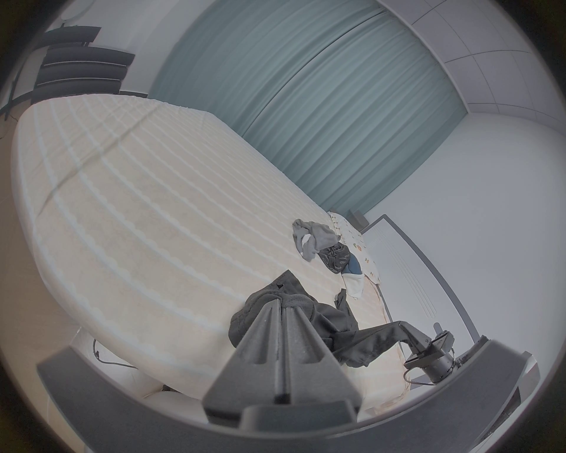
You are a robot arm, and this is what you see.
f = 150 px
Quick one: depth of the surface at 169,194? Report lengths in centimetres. about 31.9 centimetres
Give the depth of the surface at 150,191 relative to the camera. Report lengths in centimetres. about 27.9 centimetres
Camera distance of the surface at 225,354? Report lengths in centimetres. about 19.6 centimetres
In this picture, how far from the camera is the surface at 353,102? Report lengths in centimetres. about 119.6 centimetres
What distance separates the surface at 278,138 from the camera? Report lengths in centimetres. about 146.3 centimetres
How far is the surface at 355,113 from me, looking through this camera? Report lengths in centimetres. about 124.8 centimetres
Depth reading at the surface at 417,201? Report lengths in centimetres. about 119.5 centimetres
